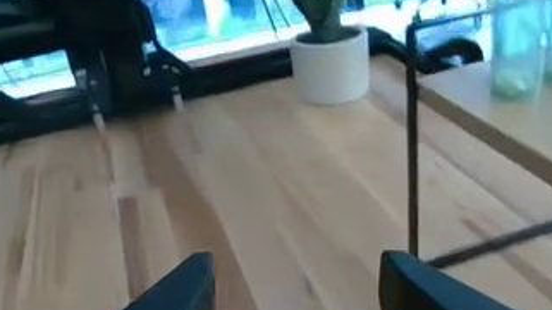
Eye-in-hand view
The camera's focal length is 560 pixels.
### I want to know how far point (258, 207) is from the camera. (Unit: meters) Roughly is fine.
0.51

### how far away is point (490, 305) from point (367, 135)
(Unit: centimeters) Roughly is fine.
53

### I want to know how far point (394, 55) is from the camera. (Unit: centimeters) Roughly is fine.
81

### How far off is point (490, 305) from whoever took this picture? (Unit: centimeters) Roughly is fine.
8

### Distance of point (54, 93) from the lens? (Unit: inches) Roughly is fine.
31

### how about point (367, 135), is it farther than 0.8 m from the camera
Nope

